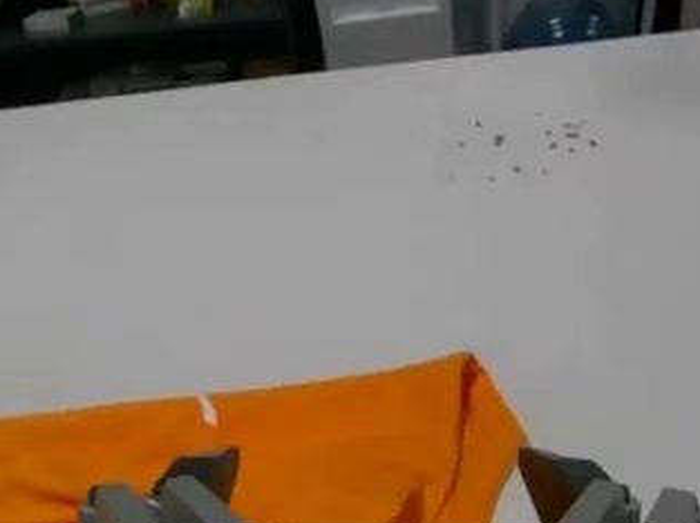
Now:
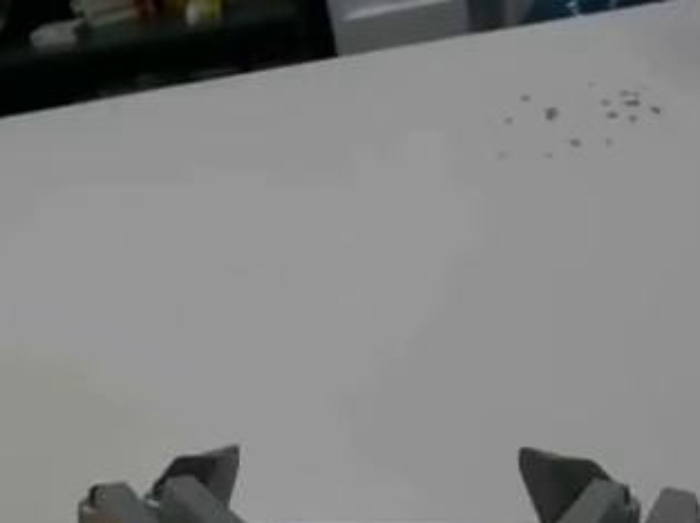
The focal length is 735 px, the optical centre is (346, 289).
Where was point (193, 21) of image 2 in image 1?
[184, 15]
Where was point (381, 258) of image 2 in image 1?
[332, 267]
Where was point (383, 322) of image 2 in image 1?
[328, 327]
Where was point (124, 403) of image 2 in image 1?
[90, 388]
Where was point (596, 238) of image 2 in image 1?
[524, 259]
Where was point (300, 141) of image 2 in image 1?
[270, 153]
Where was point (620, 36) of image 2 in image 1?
[572, 70]
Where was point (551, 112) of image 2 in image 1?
[503, 140]
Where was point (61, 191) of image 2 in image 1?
[44, 187]
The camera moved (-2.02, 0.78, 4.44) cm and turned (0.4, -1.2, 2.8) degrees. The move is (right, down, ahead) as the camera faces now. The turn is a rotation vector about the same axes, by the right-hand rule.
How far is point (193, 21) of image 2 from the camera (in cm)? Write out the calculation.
Same point in image 1: (184, 15)
Lens distortion: small
With the camera's turn undone = (184, 15) rotated by (-0.4, 1.2, -2.8) degrees = (188, 30)
Disparity in y = 30 - 21 = 9 px, too small to triangulate
Depth by eye: about 172.3 cm
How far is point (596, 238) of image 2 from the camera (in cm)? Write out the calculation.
Same point in image 1: (524, 259)
Lens distortion: small
With the camera's turn undone = (524, 259) rotated by (-0.4, 1.2, -2.8) degrees = (539, 255)
Disparity in x = 539 - 596 = -57 px
Pixels from centre = 539 - 346 = 193 px
Depth = (focal length * move right - pixels from centre * move ahead) / disparity = (735 * (-2.02) - 193 * 4.44) / (-57) = (-1484.7 - 856.92) / (-57) = -2341.62 / (-57) = 41.1 cm
